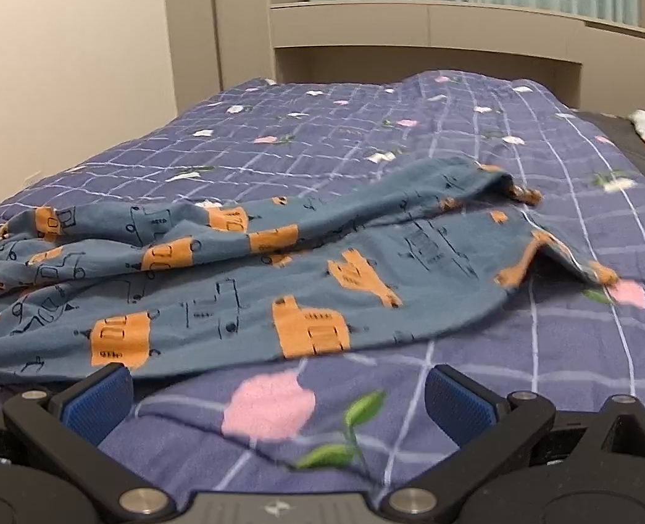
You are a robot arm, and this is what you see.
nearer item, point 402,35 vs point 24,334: point 24,334
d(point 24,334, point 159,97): 202.5cm
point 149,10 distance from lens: 181.9cm
